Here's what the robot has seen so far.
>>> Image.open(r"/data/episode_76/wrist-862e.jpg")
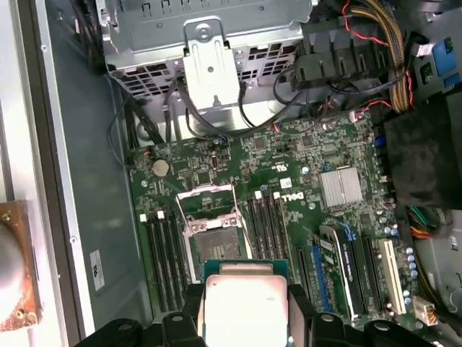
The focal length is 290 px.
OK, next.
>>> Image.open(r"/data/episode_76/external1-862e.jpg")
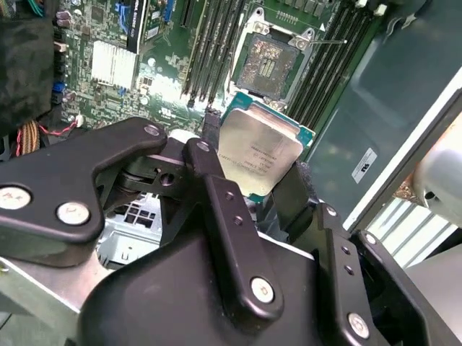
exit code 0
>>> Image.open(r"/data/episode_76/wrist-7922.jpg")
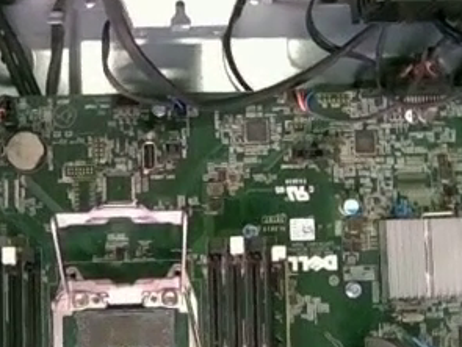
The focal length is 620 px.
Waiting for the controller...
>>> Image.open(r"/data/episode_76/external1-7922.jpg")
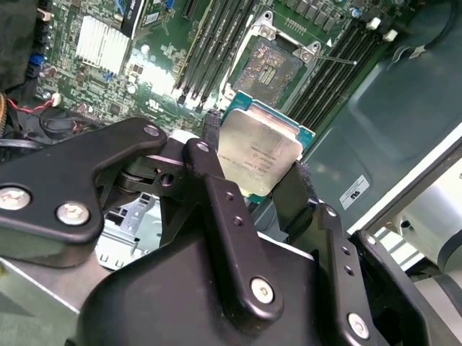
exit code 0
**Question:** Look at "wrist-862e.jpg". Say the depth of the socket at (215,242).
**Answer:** 341 mm

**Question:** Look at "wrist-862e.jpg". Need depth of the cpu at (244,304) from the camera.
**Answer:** 145 mm

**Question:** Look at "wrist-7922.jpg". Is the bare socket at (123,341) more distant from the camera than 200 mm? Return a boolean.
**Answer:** true

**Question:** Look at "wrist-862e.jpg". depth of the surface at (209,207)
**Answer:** 345 mm

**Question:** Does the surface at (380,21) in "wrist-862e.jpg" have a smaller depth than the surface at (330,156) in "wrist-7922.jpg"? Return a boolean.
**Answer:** true

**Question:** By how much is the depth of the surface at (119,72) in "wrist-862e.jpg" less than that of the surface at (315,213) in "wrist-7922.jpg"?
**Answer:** 59 mm

